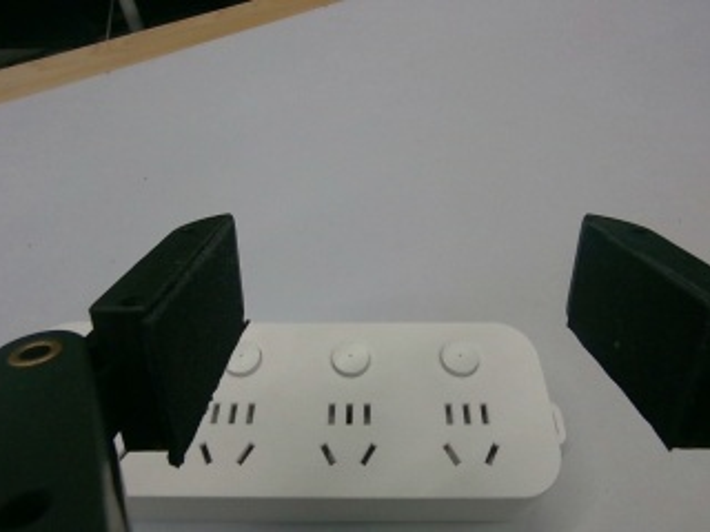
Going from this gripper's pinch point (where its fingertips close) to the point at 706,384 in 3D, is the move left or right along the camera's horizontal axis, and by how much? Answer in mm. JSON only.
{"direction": "right", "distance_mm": 42}

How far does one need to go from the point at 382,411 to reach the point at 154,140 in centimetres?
25.7

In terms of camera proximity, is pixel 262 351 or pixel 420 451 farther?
pixel 262 351

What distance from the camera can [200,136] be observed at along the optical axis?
0.335 meters

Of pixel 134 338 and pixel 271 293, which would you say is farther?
pixel 271 293

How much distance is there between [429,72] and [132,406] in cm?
36.4

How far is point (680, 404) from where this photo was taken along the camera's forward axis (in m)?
0.077

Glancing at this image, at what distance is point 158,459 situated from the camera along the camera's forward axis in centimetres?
16.7

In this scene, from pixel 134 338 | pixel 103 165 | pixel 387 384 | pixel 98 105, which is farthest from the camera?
pixel 98 105

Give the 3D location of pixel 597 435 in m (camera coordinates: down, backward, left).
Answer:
(0.070, -0.195, -0.101)

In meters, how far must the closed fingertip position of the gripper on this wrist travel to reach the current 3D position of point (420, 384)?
0.081

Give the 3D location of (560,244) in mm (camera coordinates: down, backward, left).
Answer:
(-12, -260, -113)

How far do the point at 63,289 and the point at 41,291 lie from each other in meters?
0.012

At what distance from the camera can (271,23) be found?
446 millimetres

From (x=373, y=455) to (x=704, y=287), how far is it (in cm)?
12.0

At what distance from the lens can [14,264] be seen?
0.879 ft

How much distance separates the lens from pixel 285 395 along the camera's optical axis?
0.180 meters

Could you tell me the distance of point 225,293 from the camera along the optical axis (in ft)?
0.327

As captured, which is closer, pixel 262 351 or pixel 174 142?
pixel 262 351

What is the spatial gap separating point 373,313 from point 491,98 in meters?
0.209

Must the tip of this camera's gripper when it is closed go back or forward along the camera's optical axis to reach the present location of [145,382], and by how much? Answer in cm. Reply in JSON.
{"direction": "back", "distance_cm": 3.5}

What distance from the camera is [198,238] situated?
0.096m

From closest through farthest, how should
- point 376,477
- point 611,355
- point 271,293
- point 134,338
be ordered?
1. point 134,338
2. point 611,355
3. point 376,477
4. point 271,293

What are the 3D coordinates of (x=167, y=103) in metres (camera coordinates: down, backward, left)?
(-0.122, -0.364, 0.140)

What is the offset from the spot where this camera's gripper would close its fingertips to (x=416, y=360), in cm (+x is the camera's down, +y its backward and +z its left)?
(3.4, -7.5, -1.0)

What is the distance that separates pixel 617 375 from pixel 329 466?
4.10 inches

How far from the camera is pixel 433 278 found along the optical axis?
9.87 inches
